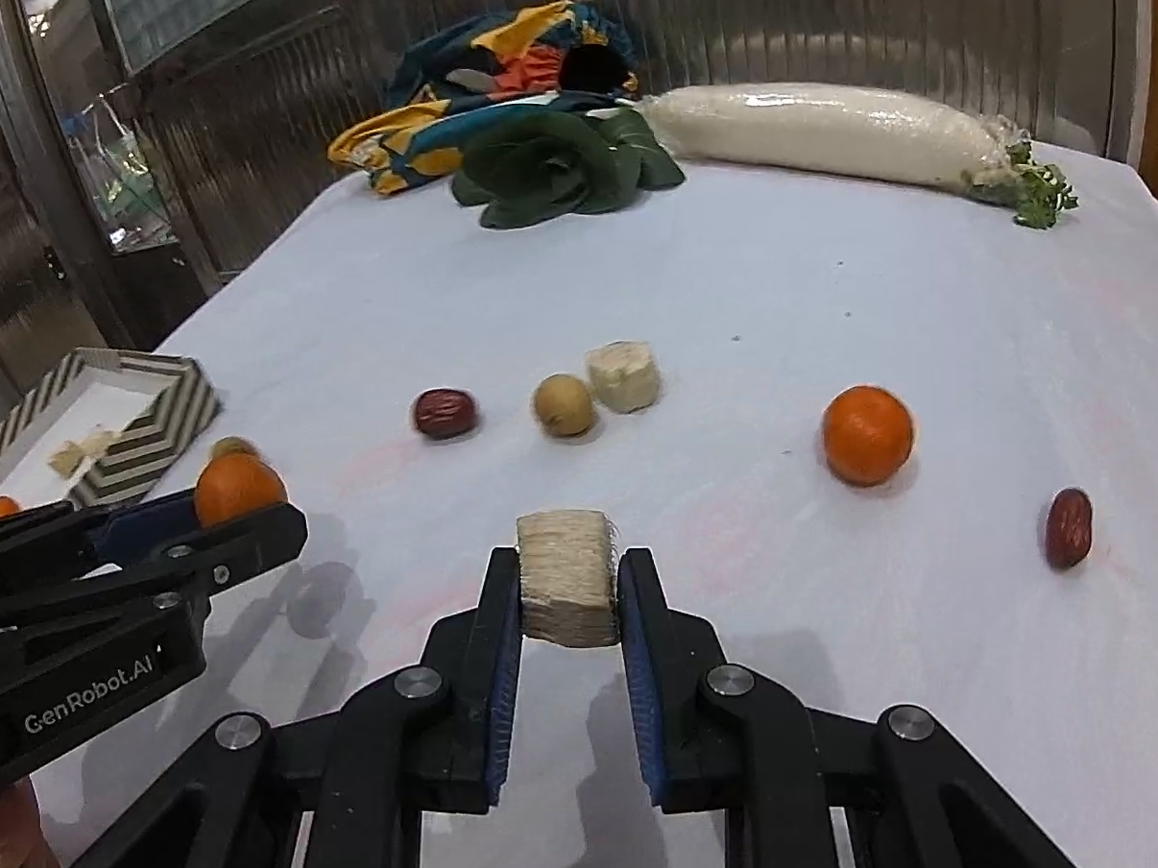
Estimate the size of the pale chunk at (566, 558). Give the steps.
Real span ≈ 2.8 cm
Edges: (565, 509), (568, 647)
Apparent span = sqrt((568 - 565)^2 + (647 - 509)^2) = 138 px
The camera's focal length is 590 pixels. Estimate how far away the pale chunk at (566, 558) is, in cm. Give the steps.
Distance from the camera = focal length * real span / apparent span = 590 * 2.8 / 138 = 12.0 cm
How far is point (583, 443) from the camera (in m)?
0.235
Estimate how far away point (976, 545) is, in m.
0.160
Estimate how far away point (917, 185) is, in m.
0.356
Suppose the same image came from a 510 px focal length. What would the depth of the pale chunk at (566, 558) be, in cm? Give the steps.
Distance from the camera = focal length * real span / apparent span = 510 * 2.8 / 138 = 10.3 cm
